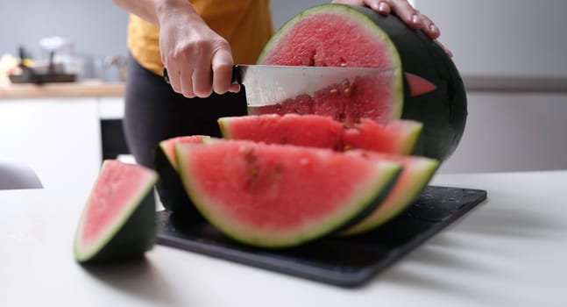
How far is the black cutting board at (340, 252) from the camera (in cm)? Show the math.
Edges: (158, 229), (485, 198)
Physical size ≈ 37.5 cm
Size in pixels = √((485 - 158)² + (229 - 198)²) = 328 px
Focal length ≈ 510 px
Distance from the camera = focal length × physical size / size in pixels = 510 × 37.5 / 328 = 58.3 cm
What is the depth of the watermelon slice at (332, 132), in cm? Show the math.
Edges: (219, 127), (417, 137)
Physical size ≈ 26.0 cm
Size in pixels = √((417 - 219)² + (137 - 127)²) = 198 px
Distance from the camera = focal length × physical size / size in pixels = 510 × 26.0 / 198 = 67.0 cm
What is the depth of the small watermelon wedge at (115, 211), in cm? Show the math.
Edges: (113, 159), (113, 259)
Physical size ≈ 10.5 cm
Size in pixels = 259 - 159 = 100 px
Distance from the camera = focal length × physical size / size in pixels = 510 × 10.5 / 100 = 53.5 cm
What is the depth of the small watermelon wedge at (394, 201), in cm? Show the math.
Edges: (339, 235), (438, 162)
Physical size ≈ 13.1 cm
Size in pixels = √((438 - 339)² + (235 - 162)²) = 123 px
Distance from the camera = focal length × physical size / size in pixels = 510 × 13.1 / 123 = 54.3 cm
